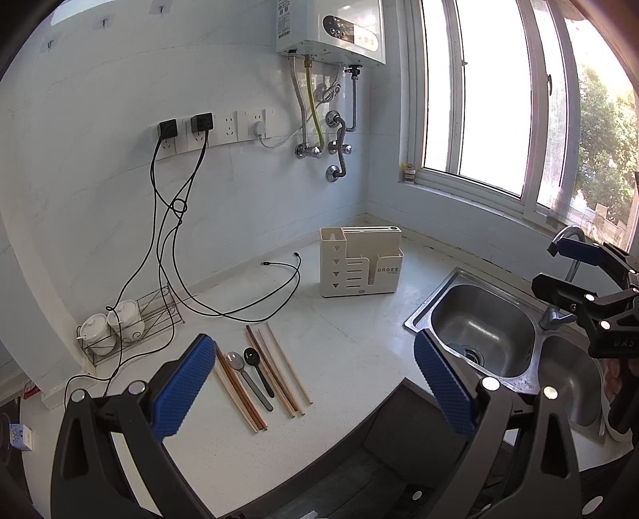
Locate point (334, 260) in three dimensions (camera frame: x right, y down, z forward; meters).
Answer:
(0.044, -0.019, 0.591)

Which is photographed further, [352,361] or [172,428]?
[352,361]

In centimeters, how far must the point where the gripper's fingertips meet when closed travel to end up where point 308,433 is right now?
32.6

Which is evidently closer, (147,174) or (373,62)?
(147,174)

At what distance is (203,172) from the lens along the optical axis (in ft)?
1.818

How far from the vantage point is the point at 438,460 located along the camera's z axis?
0.508 m

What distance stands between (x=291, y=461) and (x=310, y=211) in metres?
0.766

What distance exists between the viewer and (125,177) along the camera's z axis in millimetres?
417

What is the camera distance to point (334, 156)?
828mm

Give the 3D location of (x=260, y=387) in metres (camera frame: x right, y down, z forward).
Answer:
(-0.108, 0.230, 0.425)

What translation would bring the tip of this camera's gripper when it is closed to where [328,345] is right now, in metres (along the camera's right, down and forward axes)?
(0.027, 0.132, 0.386)

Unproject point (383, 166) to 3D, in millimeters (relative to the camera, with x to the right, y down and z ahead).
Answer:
(275, -420, 924)

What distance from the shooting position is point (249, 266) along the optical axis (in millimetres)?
778

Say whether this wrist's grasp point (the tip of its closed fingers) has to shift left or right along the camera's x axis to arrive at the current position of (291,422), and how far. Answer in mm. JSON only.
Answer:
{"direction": "left", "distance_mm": 43}

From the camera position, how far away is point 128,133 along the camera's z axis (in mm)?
373

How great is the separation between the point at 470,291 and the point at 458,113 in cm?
66.1

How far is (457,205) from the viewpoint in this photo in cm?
75.1

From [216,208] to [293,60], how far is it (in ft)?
1.548

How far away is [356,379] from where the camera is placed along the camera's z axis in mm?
440

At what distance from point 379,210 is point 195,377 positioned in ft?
3.418

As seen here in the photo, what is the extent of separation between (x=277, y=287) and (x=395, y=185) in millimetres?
623

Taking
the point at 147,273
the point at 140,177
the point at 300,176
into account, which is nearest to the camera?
the point at 140,177

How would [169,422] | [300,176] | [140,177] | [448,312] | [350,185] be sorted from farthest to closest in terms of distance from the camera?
[350,185], [300,176], [448,312], [140,177], [169,422]

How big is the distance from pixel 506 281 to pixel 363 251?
0.558 meters

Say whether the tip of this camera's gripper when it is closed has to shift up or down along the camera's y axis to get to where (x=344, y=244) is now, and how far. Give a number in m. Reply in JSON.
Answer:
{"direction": "up", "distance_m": 0.090}

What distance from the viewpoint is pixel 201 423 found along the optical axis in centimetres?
34.7

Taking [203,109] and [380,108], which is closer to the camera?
[203,109]
